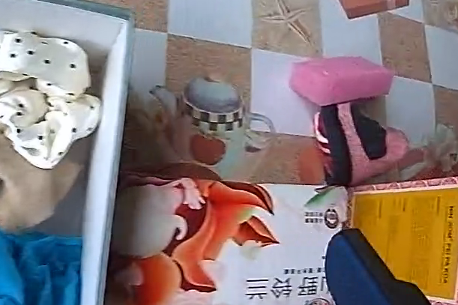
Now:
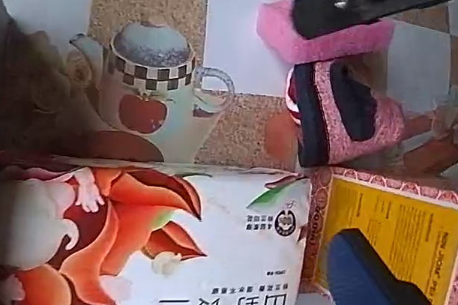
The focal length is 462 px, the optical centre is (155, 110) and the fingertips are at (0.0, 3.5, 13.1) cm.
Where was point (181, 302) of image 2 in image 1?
[262, 281]
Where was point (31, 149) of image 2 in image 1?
[134, 169]
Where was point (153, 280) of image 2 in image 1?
[241, 263]
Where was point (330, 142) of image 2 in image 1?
[353, 163]
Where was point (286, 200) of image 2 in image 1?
[330, 201]
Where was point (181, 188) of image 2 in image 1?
[257, 191]
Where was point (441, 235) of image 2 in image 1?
[448, 209]
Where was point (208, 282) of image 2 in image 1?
[280, 264]
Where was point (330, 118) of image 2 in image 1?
[352, 144]
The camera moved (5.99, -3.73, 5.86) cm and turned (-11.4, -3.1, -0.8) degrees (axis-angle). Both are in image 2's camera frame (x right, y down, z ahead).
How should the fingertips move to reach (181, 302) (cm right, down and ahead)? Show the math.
In image 1: (262, 281)
Lens distortion: large, but it mostly cancels out here
Without the rotation = (262, 281) rotated by (11.4, 3.1, 0.8) degrees = (281, 186)
Shift in y = 186 - 302 = -116 px
Pixels from centre = 186 - 110 = 76 px
Depth = (focal length * move down - pixels from centre * move ahead) / shift = (462 * (-3.73) - 76 * 5.86) / (-116) = (-1723.26 - 445.36) / (-116) = -2168.62 / (-116) = 18.7 cm
Right of the camera ≈ 1.1 cm
Down from the camera ≈ 8.3 cm
Offset = (right, down, depth) - fingertips = (1.1, 8.3, 18.7) - (0.0, 3.5, 13.1) = (1.1, 4.8, 5.6) cm
Would the fingertips close on that exact spot? no
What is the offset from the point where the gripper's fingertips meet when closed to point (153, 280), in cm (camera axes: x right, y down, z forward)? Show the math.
In image 1: (241, 263)
Lens distortion: small
Without the rotation = (241, 263) rotated by (11.4, 3.1, 0.8) degrees = (261, 168)
Shift in y = 168 - 280 = -112 px
Pixels from centre = 168 - 110 = 58 px
Depth = (focal length * move down - pixels from centre * move ahead) / shift = (462 * (-3.73) - 58 * 5.86) / (-112) = (-1723.26 - 339.88) / (-112) = -2063.14 / (-112) = 18.4 cm
Right of the camera ≈ -0.1 cm
Down from the camera ≈ 7.1 cm
Offset = (right, down, depth) - fingertips = (-0.1, 7.1, 18.4) - (0.0, 3.5, 13.1) = (-0.1, 3.6, 5.3) cm
Would the fingertips close on that exact spot? no
